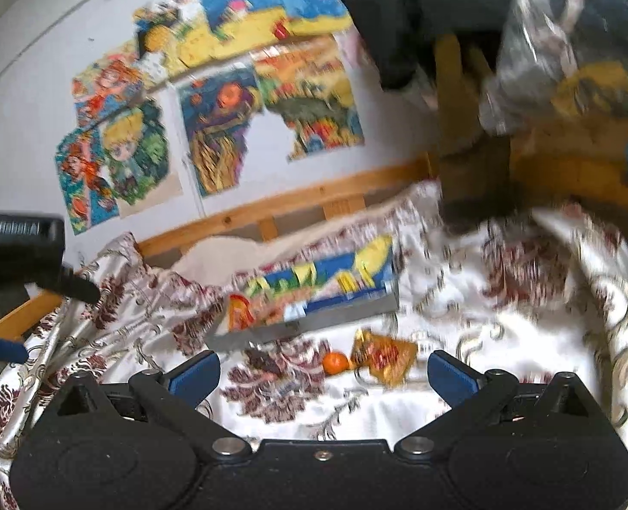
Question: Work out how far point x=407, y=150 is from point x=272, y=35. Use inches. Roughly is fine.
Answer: 21

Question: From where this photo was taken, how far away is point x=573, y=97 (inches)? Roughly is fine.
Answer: 9

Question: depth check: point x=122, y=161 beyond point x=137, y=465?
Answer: yes

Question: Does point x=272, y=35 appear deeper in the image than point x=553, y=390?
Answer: yes

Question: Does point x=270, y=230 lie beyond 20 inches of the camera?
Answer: yes

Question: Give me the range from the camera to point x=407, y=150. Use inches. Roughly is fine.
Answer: 35

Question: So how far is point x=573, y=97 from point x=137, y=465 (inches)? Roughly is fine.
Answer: 16

